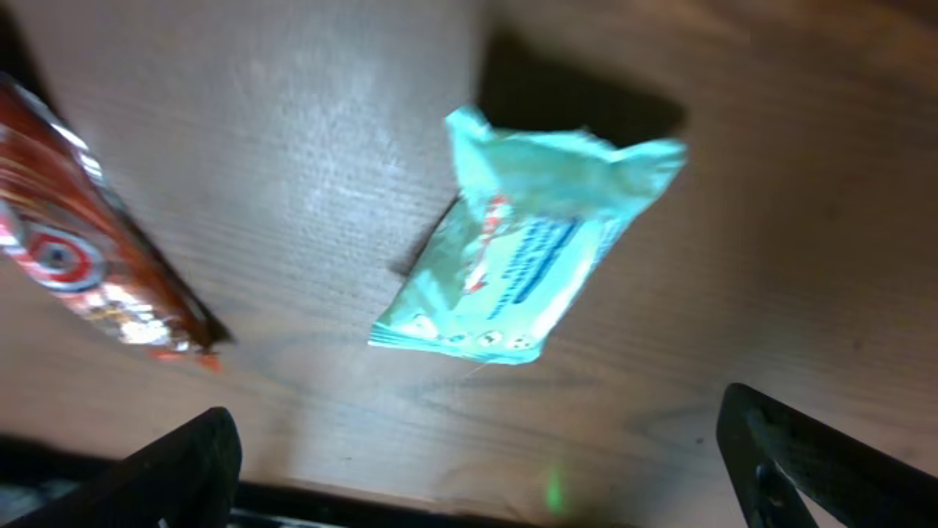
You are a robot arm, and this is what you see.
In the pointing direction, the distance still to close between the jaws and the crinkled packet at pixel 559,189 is 8.1 cm.
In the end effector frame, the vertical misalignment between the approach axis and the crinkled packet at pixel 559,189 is 2.8 cm up.
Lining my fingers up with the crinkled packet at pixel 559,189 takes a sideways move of 3.1 cm to the right.
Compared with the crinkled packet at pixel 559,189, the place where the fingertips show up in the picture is lower.
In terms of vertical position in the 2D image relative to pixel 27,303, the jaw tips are further down.
